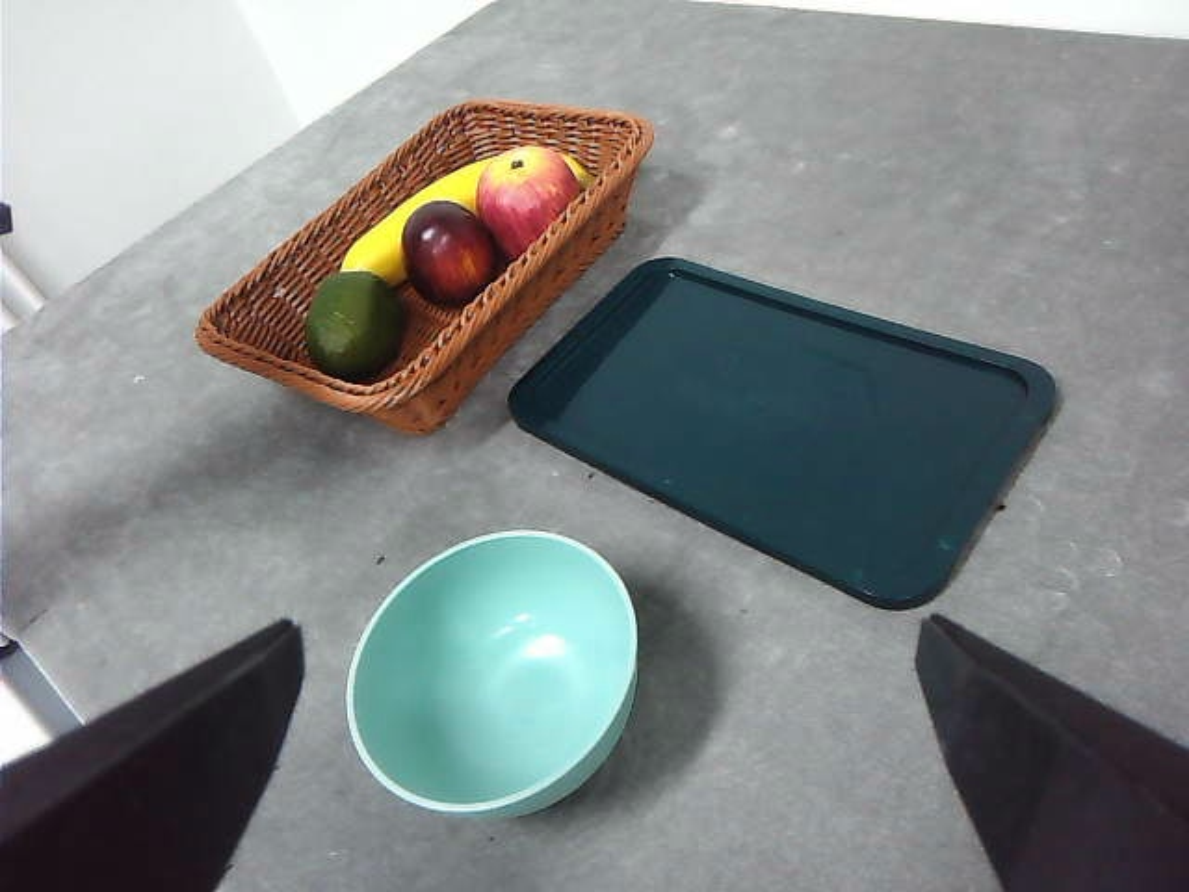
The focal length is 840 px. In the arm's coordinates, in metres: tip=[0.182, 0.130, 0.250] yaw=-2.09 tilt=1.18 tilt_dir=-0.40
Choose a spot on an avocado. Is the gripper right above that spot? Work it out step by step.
Avocado: at (355, 322)
Where the gripper would land: below the image
Gap right in the image ≈ -0.202 m
Gap up in the image ≈ 0.348 m
Image right, in the arm's axes = (cos(yaw), sin(yaw)) = (cos(-2.09), sin(-2.09)) = (-0.496, -0.868)
Image up, in the arm's axes = (-sin(yaw), cos(yaw)) = (0.868, -0.496)
Move = gap right × image right + gap up × image up = -0.202 × (-0.496, -0.868) + 0.348 × (0.868, -0.496) = (0.402, 0.003) m
Goal = tip + move = (0.182, 0.130) + (0.402, 0.003) = (0.584, 0.133) m
Length of the move = √(0.402² + 0.003²) = 0.402 m
Lined up (within 0.02 m)? 0.402 ≥ 0.02, so no
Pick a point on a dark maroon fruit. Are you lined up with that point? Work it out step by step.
Dark maroon fruit: at (450, 251)
Where the gripper would land: below the image
Gap right in the image ≈ -0.145 m
Gap up in the image ≈ 0.395 m
Image right, in the arm's axes = (cos(yaw), sin(yaw)) = (cos(-2.09), sin(-2.09)) = (-0.496, -0.868)
Image up, in the arm's axes = (-sin(yaw), cos(yaw)) = (0.868, -0.496)
Move = gap right × image right + gap up × image up = -0.145 × (-0.496, -0.868) + 0.395 × (0.868, -0.496) = (0.415, -0.070) m
Goal = tip + move = (0.182, 0.130) + (0.415, -0.070) = (0.597, 0.060) m
Length of the move = √(0.415² + (-0.070)²) = 0.421 m
Lined up (within 0.02 m)? 0.421 ≥ 0.02, so no
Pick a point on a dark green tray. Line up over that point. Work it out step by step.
Dark green tray: at (790, 419)
Where the gripper would land: below the image
Gap right in the image ≈ 0.042 m
Gap up in the image ≈ 0.263 m
Image right, in the arm's axes = (cos(yaw), sin(yaw)) = (cos(-2.09), sin(-2.09)) = (-0.496, -0.868)
Image up, in the arm's axes = (-sin(yaw), cos(yaw)) = (0.868, -0.496)
Move = gap right × image right + gap up × image up = 0.042 × (-0.496, -0.868) + 0.263 × (0.868, -0.496) = (0.207, -0.167) m
Goal = tip + move = (0.182, 0.130) + (0.207, -0.167) = (0.389, -0.037) m
Length of the move = √(0.207² + (-0.167)²) = 0.266 m
Lined up before moving (within 0.02 m)? 0.266 ≥ 0.02, so no
